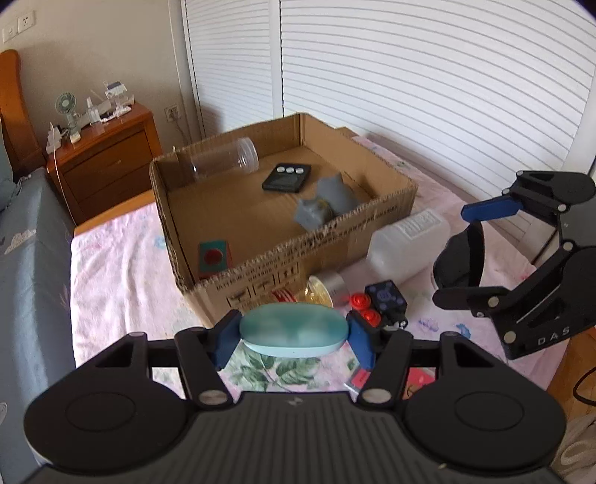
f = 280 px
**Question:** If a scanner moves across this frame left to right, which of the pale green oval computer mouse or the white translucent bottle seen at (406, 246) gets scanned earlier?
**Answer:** The pale green oval computer mouse

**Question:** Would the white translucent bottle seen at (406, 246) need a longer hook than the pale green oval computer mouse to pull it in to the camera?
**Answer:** Yes

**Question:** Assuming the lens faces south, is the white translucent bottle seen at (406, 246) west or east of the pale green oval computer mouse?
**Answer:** West

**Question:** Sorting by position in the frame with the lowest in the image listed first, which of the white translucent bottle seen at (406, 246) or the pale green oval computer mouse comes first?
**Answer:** The pale green oval computer mouse

